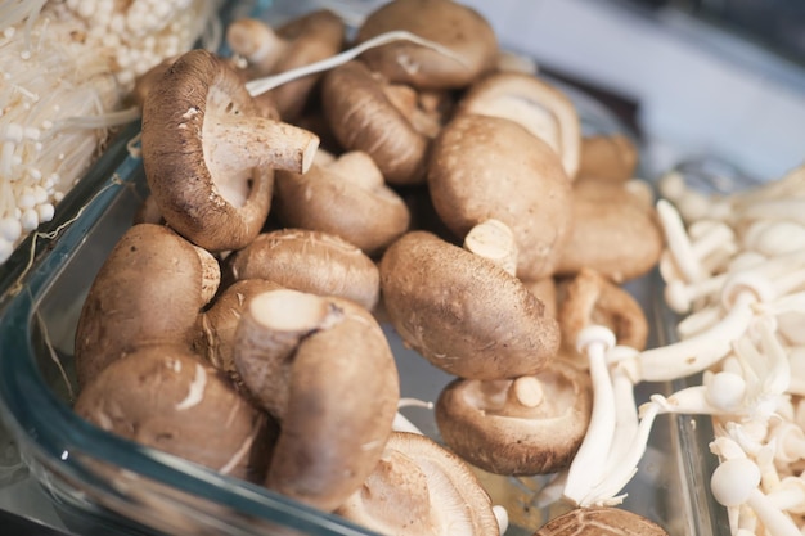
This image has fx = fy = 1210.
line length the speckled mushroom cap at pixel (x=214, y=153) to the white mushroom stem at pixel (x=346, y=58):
0.069m
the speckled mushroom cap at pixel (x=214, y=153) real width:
0.050m
